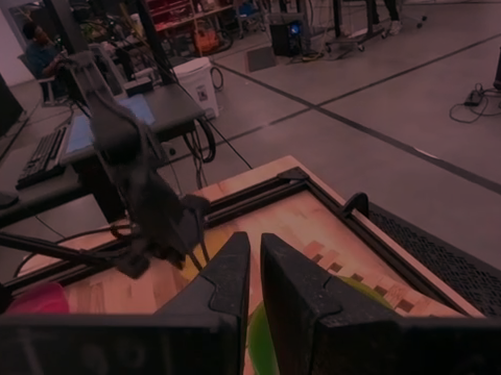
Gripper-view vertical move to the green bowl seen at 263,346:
down
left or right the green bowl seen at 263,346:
right
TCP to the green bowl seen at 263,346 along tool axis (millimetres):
113
